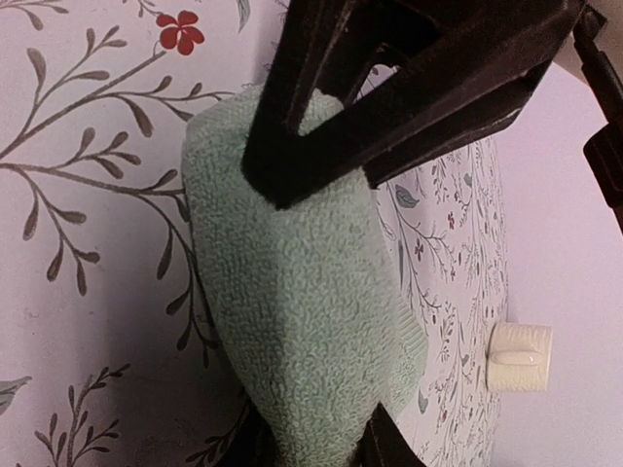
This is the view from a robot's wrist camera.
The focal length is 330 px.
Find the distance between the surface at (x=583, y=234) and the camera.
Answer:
About 0.420 meters
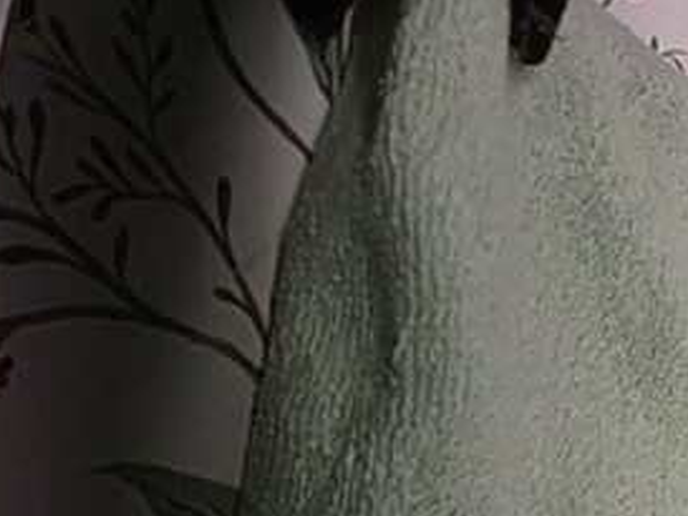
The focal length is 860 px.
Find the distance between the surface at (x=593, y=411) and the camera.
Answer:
About 0.132 meters
